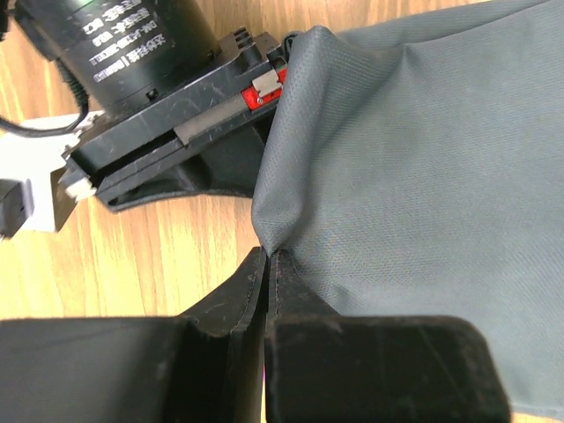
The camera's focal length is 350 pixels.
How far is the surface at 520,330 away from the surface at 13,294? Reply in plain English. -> The distance is about 36.2 cm.
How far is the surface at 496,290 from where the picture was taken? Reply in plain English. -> That's 18.7 cm.
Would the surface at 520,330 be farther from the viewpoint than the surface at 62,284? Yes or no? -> No
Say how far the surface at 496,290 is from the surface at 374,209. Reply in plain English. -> About 8.2 cm apart.
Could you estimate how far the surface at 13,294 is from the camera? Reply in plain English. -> Roughly 27.8 cm from the viewpoint.
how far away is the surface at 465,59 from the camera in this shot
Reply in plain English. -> The camera is 17.0 cm from the surface at 465,59.
